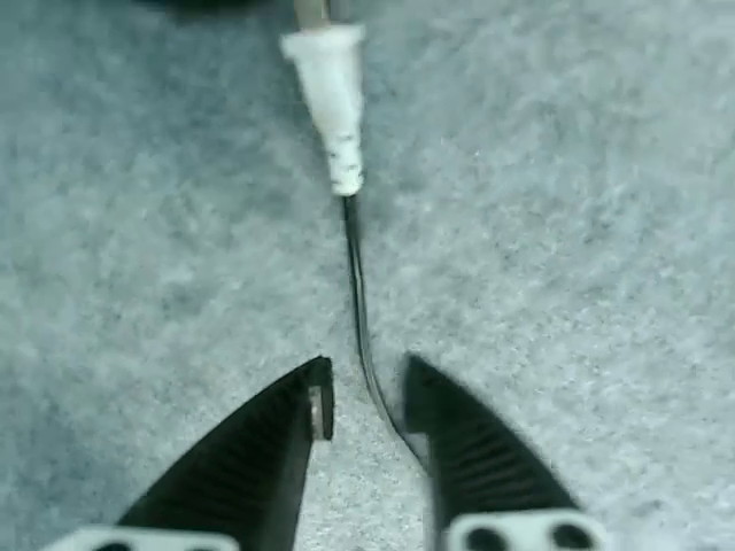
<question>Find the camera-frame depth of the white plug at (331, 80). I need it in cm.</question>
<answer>12.6 centimetres.</answer>
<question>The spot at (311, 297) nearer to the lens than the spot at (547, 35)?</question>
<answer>Nope.</answer>
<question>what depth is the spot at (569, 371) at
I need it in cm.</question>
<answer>16.3 centimetres.</answer>
